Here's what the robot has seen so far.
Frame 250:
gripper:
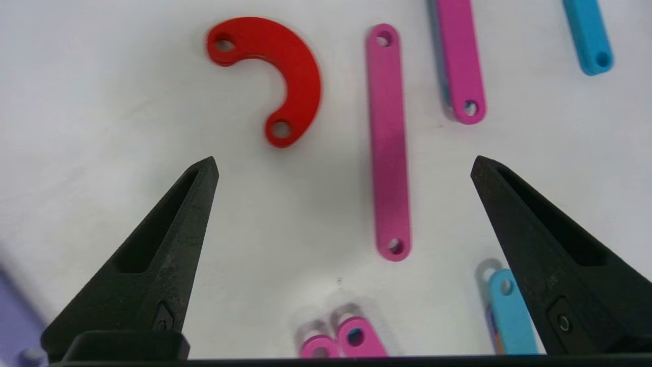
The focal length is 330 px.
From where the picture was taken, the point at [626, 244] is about 0.215 meters away.
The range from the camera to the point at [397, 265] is 0.183 meters.
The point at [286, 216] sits 0.172 meters from the camera.
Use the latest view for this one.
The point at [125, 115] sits 0.158 meters from the camera.
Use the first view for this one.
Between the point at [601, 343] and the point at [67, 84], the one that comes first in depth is the point at [601, 343].
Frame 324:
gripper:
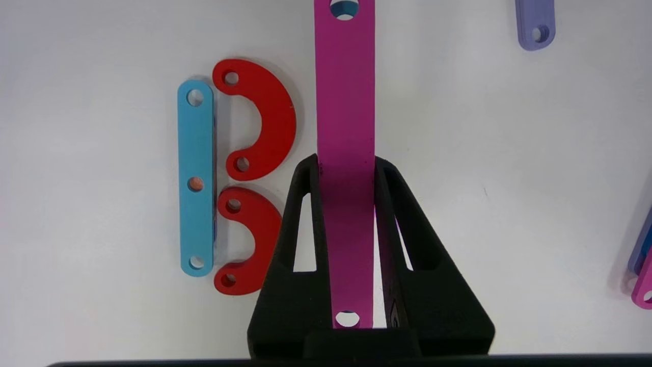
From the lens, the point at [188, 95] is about 0.189 meters away.
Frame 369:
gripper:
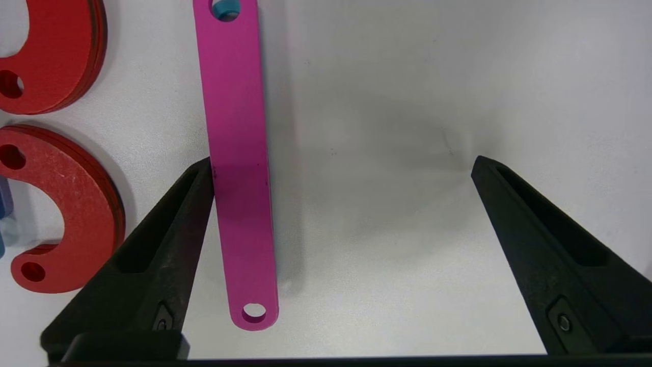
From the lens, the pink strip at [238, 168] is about 0.111 meters away.
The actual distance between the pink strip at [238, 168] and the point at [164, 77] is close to 0.046 meters.
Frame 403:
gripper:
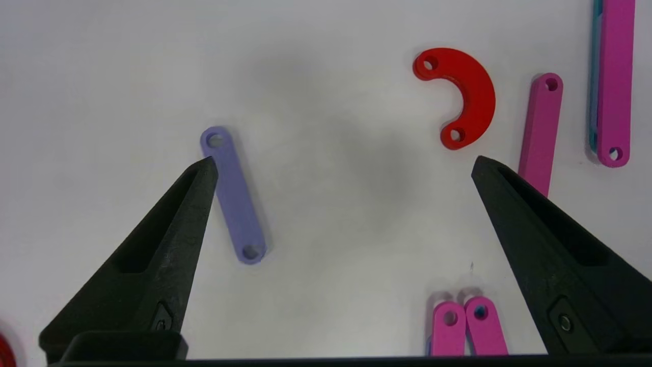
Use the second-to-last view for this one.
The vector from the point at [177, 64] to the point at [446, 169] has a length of 0.108 meters.
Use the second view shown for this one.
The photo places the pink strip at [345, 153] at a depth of 0.121 meters.
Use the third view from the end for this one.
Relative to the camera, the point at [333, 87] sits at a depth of 0.117 meters.
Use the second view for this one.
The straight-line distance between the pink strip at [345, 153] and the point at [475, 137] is 0.124 meters.
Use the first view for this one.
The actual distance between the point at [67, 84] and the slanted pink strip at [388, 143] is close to 0.161 meters.
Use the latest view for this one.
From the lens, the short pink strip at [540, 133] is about 0.218 meters away.
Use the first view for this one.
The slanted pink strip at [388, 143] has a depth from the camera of 0.178 meters.
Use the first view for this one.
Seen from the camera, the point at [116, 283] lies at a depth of 0.071 meters.
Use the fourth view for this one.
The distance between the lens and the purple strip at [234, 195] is 0.201 meters.
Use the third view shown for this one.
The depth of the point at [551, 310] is 0.080 meters.
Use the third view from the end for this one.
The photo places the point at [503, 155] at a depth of 0.209 meters.
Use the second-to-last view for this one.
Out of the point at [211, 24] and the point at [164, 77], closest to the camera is the point at [211, 24].
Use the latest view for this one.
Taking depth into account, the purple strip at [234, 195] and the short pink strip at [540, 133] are 0.205 meters apart.
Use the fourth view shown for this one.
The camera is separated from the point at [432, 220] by 0.215 meters.
